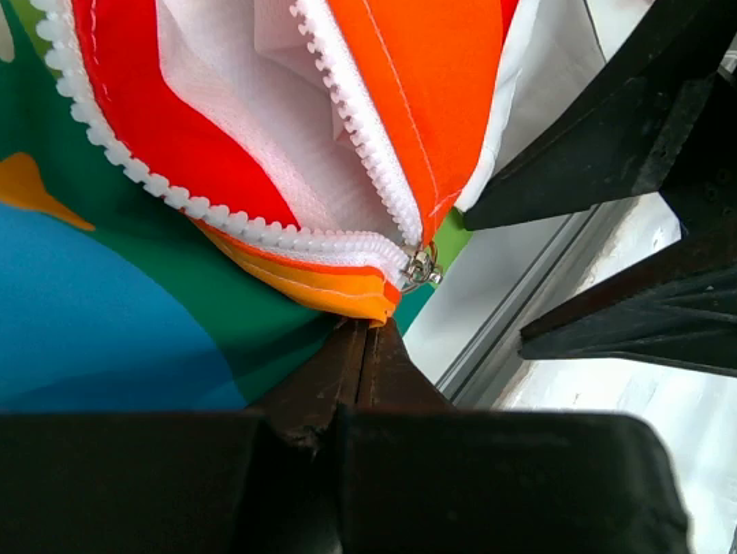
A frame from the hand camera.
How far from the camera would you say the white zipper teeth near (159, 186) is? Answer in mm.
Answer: 101 millimetres
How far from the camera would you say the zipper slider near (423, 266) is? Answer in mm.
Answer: 141 millimetres
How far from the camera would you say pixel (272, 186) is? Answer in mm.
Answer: 122 millimetres
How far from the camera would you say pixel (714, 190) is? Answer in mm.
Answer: 173 millimetres
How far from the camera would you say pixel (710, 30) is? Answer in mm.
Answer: 146 millimetres
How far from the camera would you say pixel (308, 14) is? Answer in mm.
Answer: 95 millimetres
